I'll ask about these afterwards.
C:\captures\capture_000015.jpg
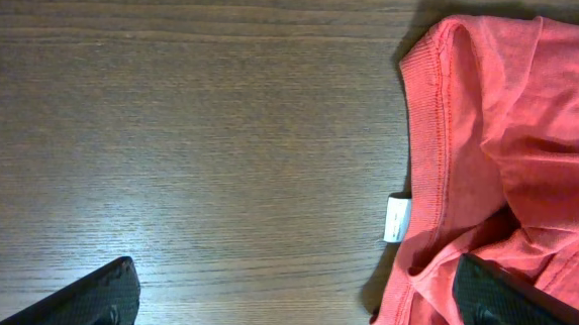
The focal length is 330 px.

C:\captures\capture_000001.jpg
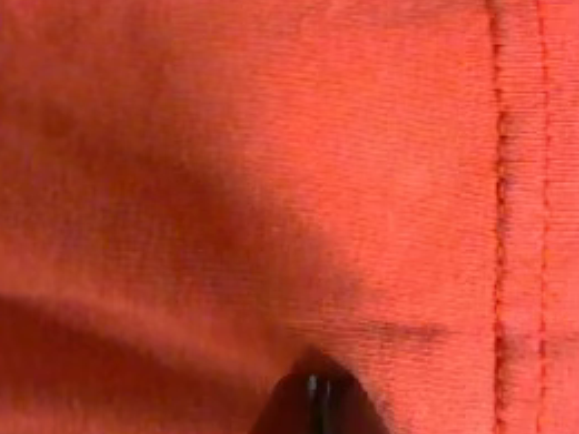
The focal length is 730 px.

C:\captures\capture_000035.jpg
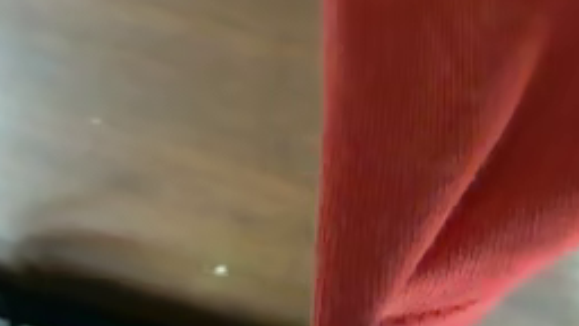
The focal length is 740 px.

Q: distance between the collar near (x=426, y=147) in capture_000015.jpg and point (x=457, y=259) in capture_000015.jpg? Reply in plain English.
Around 0.076 m, point to point.

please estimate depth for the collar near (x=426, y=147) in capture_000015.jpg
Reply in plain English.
The depth is 0.185 m.

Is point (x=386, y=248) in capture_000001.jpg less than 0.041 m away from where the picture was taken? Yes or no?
No

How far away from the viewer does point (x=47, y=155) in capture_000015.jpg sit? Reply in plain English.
Close to 0.189 m.

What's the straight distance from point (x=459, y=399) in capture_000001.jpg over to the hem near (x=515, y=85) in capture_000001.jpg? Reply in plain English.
Estimated: 0.044 m.

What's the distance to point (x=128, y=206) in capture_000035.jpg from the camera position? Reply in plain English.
Close to 0.339 m.

